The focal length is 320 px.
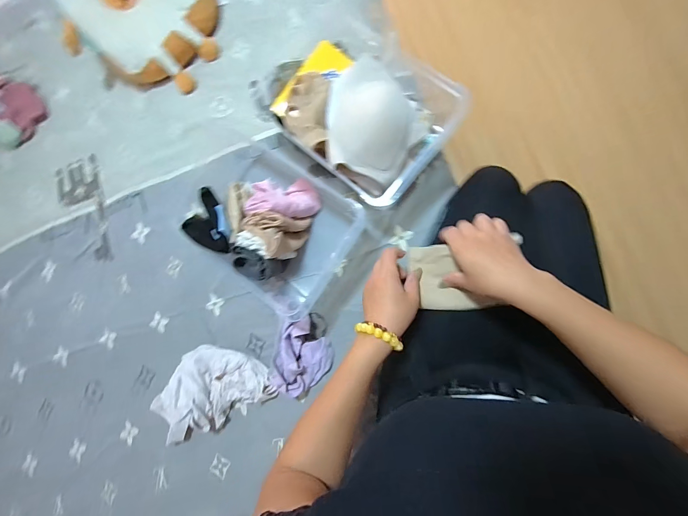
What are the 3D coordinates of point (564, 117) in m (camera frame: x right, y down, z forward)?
(0.676, -0.432, 0.969)

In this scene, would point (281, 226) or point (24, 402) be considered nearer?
point (281, 226)

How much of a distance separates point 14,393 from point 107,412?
28.5 centimetres

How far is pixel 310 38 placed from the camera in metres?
0.661

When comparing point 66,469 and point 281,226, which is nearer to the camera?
point 281,226

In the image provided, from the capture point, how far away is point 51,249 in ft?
2.518

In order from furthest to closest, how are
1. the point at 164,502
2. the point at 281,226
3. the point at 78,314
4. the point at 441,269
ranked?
the point at 78,314, the point at 164,502, the point at 281,226, the point at 441,269

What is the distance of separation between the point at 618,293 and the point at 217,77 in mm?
1190

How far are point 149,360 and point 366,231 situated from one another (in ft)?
1.869

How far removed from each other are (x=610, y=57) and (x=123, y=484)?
1.744m

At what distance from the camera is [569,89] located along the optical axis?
3.183 ft

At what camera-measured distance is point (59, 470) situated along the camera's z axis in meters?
0.737

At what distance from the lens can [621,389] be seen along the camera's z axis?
13.39 inches

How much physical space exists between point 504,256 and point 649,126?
2.958 feet

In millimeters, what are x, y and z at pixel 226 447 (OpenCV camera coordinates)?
(-242, 391, 654)

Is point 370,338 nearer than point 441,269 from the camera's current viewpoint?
Yes

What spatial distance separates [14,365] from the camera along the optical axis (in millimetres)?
786

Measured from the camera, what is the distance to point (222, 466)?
647 mm

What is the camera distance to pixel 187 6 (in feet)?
2.199

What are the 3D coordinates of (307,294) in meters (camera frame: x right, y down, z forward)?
(-0.074, 0.076, 0.649)

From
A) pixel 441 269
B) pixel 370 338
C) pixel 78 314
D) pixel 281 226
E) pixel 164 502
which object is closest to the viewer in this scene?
pixel 370 338

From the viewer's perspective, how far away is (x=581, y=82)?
0.962m

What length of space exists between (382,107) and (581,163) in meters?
0.757
